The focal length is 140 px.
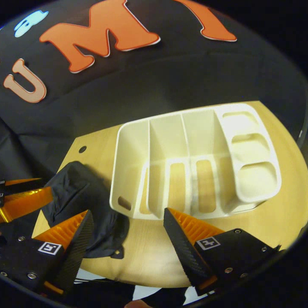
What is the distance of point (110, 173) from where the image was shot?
1.636 ft

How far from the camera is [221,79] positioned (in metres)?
0.39

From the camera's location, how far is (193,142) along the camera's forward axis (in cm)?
35.5

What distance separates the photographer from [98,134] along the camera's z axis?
0.69 m

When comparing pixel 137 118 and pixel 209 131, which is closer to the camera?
pixel 209 131

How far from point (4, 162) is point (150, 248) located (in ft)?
2.93

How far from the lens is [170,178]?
0.39 meters

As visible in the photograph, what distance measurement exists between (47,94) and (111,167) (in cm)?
49.5

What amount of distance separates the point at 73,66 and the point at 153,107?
0.38 meters

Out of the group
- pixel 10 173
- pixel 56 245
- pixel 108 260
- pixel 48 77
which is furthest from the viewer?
pixel 10 173

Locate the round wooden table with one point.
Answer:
(284,201)

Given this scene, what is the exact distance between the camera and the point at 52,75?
13.86 inches

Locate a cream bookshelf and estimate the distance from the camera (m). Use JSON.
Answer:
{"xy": [195, 157], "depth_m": 0.406}

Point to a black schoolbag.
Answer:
(81, 192)

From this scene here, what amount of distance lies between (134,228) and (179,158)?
268mm

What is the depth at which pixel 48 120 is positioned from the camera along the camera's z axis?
1.922ft

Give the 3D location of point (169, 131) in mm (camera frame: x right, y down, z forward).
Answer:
(38, -62, 330)

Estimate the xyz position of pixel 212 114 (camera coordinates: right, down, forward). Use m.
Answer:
(0.136, -0.098, 0.278)

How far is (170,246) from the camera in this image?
0.27m

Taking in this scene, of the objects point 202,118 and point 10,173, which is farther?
point 10,173
